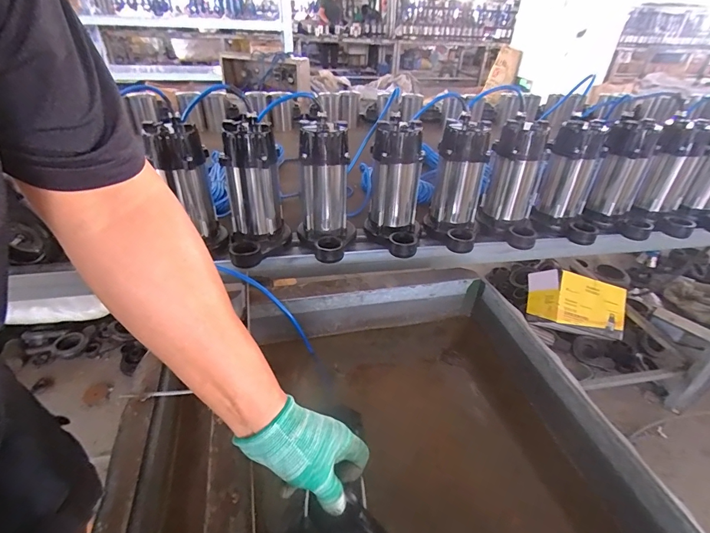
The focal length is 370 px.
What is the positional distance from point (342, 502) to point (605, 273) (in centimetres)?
204.4

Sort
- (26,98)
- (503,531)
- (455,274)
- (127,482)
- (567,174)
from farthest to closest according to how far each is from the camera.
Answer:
(567,174)
(455,274)
(503,531)
(127,482)
(26,98)

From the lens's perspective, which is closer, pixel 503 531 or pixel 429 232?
pixel 503 531

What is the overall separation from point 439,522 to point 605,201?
32.62 inches

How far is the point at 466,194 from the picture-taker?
81.0cm

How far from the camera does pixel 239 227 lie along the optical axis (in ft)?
2.359

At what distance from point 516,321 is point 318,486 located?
426mm

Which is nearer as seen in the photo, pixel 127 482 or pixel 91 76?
pixel 91 76

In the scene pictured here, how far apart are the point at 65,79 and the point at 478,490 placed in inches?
26.85

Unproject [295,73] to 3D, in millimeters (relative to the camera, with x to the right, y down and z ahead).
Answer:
(-379, -1230, 2363)

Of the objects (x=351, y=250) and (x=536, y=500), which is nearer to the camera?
(x=536, y=500)

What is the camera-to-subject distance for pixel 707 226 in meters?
0.843

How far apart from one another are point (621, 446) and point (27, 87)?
2.128ft

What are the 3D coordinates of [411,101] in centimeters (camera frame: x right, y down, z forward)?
(22.6, -65.3, 146.6)

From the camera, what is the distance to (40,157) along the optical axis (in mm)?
248

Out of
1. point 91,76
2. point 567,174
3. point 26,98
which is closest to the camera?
point 26,98

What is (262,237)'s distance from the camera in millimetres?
716

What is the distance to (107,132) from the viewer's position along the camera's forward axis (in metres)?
0.273

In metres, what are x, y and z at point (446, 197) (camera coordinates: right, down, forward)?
(0.202, -0.151, 0.813)

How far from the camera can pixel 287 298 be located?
2.076 ft

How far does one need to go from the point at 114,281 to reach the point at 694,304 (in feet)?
7.305

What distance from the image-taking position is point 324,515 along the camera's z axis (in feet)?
1.304

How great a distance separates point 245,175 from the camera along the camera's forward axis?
0.667 meters
